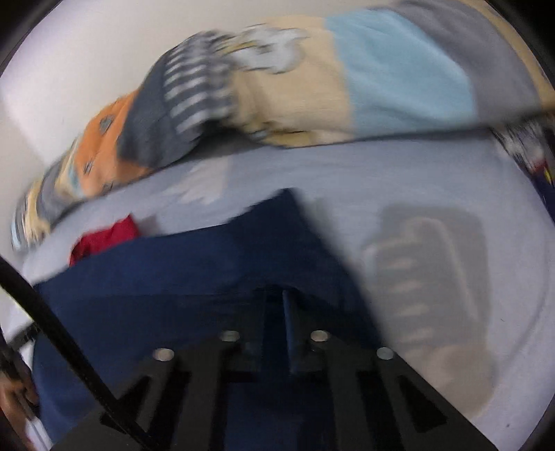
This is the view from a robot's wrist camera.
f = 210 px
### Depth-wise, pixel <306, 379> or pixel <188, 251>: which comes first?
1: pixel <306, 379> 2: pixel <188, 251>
1

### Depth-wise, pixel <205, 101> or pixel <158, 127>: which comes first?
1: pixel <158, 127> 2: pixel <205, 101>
2

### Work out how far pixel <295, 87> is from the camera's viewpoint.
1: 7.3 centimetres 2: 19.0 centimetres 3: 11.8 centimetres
2

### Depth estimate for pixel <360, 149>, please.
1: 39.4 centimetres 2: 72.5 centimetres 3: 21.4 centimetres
3

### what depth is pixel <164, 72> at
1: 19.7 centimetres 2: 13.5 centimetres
1

